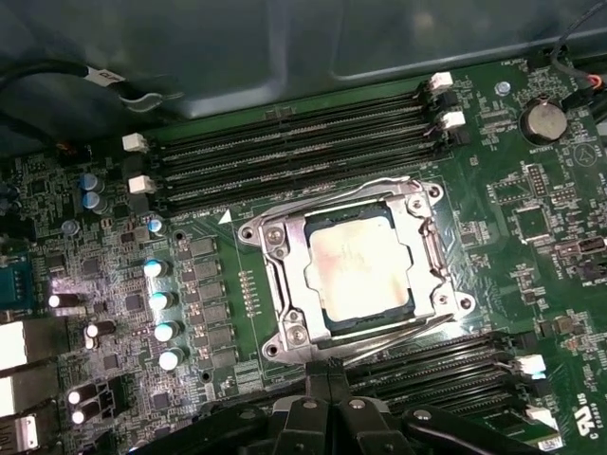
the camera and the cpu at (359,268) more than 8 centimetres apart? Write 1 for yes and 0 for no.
1

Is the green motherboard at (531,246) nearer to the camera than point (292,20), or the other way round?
Point (292,20)

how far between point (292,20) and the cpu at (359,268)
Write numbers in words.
Eleven centimetres

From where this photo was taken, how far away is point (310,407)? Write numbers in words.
Eleven centimetres

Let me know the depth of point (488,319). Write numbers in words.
Eighteen centimetres

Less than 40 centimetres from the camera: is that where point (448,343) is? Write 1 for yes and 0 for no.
1

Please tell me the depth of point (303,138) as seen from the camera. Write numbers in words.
Nineteen centimetres

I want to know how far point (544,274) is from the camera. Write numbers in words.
Eighteen centimetres

